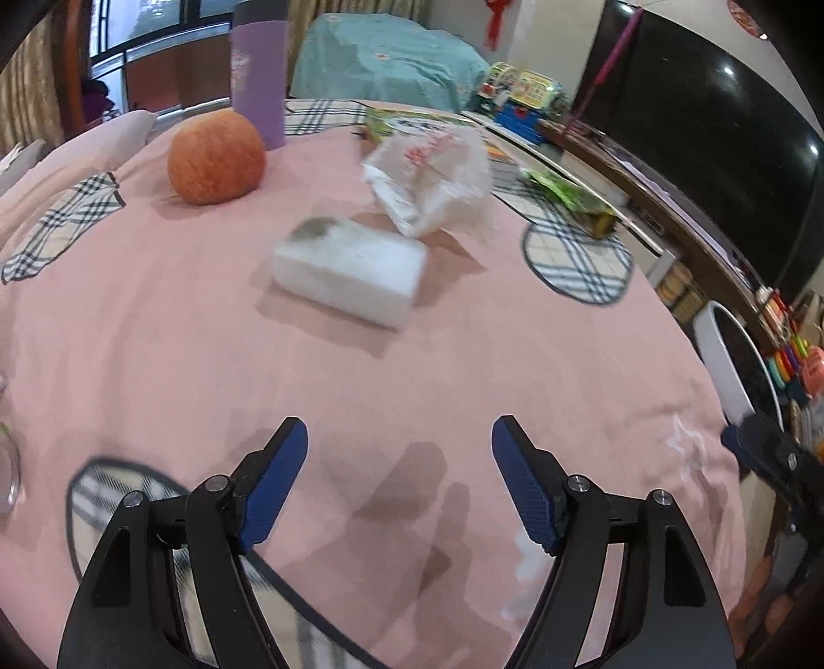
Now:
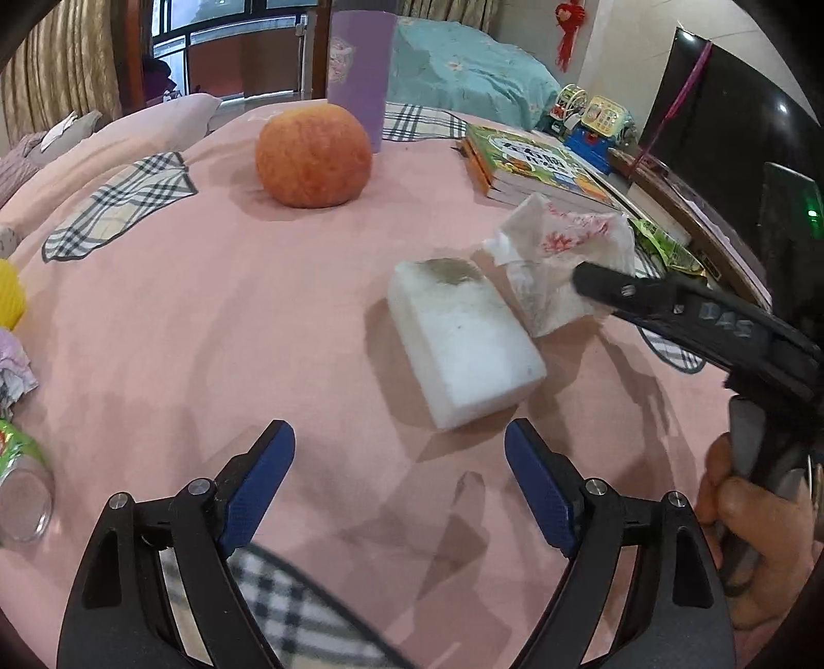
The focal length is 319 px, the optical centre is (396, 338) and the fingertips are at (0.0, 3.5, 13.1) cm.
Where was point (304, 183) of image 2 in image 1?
[205, 183]
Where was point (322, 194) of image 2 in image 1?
[221, 190]
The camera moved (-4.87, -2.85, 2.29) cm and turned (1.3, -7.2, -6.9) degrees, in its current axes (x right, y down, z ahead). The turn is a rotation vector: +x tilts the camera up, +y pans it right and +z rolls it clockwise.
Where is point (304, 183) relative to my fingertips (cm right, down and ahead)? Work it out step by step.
In image 1: (205, 183)
Lens distortion: too large to triangulate
Depth ~ 19.9 cm
Right of the camera ~ -6.5 cm
Down from the camera ~ -11.0 cm
From the fingertips = (right, down, depth) - fingertips = (-6.5, -11.0, 19.9) - (0.0, 3.5, 13.1) = (-6.5, -14.5, 6.8) cm
If I closed now, would that point be between the fingertips? no
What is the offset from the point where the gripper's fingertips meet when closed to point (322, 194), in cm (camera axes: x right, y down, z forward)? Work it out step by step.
In image 1: (221, 190)
Lens distortion: too large to triangulate
Depth ~ 20.9 cm
Right of the camera ~ -5.4 cm
Down from the camera ~ -10.4 cm
From the fingertips = (right, down, depth) - fingertips = (-5.4, -10.4, 20.9) - (0.0, 3.5, 13.1) = (-5.4, -13.9, 7.8) cm
If I closed now, would that point be between the fingertips? no
